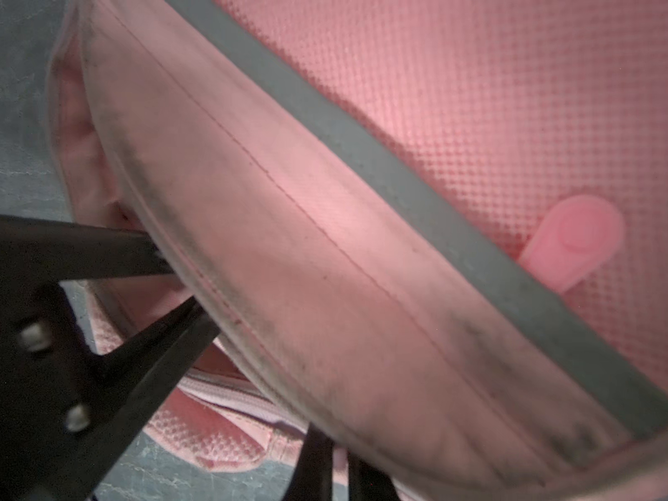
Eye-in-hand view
Compared with the surface at (645,211), is the surface at (160,322) closer to the camera?
=> No
Which one is more distant from the lens: the surface at (235,99) or the surface at (386,43)?
=> surface at (235,99)
the surface at (322,165) vs the surface at (172,44), which is further away
=> surface at (172,44)
From the surface at (160,322), how far is the surface at (614,192), in cm? Digits only.
=> 13.9
What is the depth value of the surface at (614,192), in cm? Digits only.
=> 6.0
